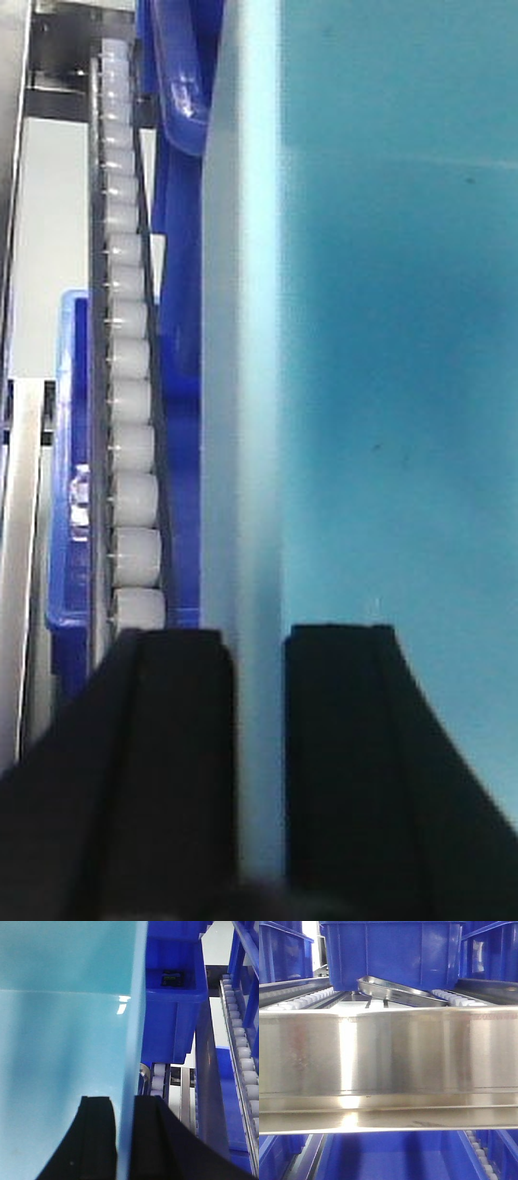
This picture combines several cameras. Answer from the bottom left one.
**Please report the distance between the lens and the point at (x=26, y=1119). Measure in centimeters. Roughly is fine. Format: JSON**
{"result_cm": 22}

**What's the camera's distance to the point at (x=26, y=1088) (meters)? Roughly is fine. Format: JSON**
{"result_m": 0.22}

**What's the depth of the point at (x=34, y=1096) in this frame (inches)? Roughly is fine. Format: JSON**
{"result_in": 9}

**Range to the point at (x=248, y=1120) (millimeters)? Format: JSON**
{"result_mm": 455}

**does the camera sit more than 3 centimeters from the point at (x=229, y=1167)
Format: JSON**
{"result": true}

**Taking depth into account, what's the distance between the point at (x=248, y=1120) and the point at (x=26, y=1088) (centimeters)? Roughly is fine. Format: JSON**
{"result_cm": 38}

